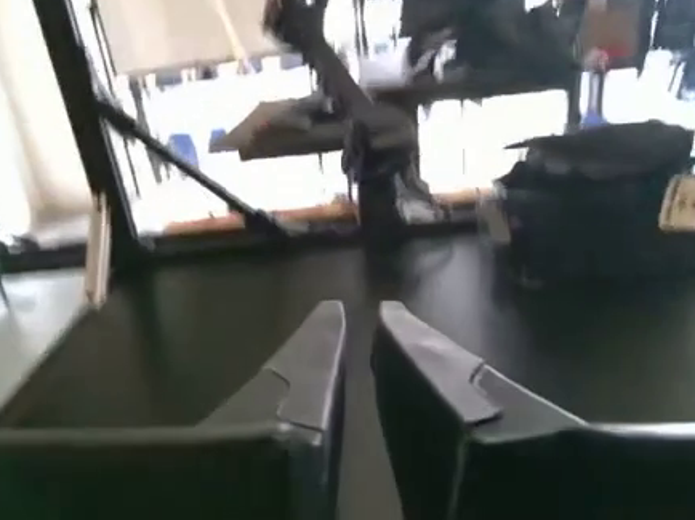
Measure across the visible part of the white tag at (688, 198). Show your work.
Actual span: about 5.3 cm
Edges: (687, 230), (690, 176)
Span in pixels = sqrt((690 - 687)^2 + (230 - 176)^2) = 54 px
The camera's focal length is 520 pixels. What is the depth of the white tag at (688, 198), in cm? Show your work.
Distance = focal length * actual span / span in pixels = 520 * 5.3 / 54 = 51.0 cm
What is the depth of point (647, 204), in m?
0.489
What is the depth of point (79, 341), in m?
0.562
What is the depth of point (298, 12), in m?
0.720
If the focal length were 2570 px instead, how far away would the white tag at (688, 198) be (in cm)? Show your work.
Distance = focal length * actual span / span in pixels = 2570 * 5.3 / 54 = 252.2 cm
